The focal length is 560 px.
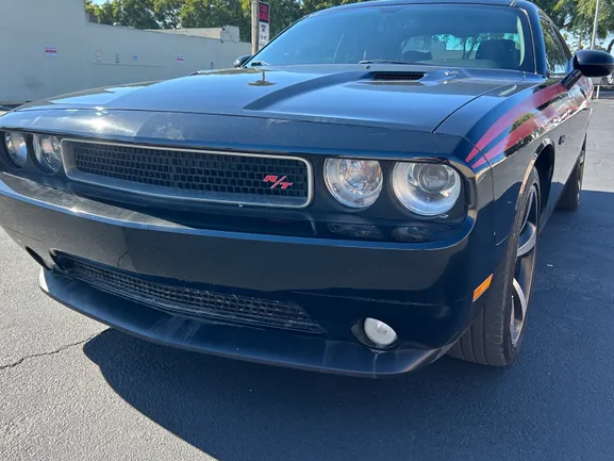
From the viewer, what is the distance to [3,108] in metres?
17.9

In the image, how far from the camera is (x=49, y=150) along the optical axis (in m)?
2.12

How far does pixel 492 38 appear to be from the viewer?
2.95m

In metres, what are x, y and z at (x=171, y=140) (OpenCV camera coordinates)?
(-0.41, -0.27, 1.68)

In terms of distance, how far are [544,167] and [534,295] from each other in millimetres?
839

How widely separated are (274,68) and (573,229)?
9.56 feet

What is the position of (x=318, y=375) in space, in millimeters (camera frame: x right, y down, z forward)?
(46, 584, 2269)

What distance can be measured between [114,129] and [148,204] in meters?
0.28

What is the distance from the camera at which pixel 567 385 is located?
2.22 metres

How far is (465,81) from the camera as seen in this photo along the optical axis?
7.41 ft

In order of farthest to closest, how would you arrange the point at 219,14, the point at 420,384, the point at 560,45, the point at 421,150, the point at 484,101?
the point at 219,14 > the point at 560,45 > the point at 420,384 > the point at 484,101 > the point at 421,150

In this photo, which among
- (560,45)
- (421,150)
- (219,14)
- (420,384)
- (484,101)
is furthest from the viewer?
(219,14)

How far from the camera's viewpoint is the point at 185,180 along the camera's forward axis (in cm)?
174

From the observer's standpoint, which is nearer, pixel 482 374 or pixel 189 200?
pixel 189 200

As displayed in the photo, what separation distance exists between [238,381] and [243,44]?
1390 inches

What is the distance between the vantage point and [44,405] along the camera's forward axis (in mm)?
2043

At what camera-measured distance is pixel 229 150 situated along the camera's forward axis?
1.61m

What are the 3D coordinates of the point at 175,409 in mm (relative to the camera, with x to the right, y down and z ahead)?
(-482, 652, 2040)

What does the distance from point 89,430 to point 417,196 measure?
1.36 metres

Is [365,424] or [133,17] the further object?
[133,17]

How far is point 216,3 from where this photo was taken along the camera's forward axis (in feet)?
161

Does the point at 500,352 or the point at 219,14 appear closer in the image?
the point at 500,352

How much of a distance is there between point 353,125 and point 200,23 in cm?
5242
